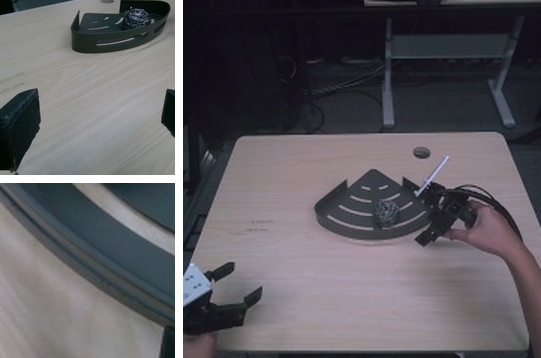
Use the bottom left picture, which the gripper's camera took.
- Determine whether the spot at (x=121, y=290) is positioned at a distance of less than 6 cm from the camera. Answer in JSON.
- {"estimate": false}
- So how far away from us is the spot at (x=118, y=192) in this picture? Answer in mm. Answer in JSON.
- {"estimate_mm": 174}
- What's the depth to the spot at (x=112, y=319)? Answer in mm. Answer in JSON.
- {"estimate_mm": 165}
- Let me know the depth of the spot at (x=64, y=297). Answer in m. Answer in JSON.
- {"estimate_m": 0.165}
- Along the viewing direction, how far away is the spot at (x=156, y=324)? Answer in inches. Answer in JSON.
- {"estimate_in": 6.6}
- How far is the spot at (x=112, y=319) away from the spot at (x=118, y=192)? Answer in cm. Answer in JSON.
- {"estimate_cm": 5.2}
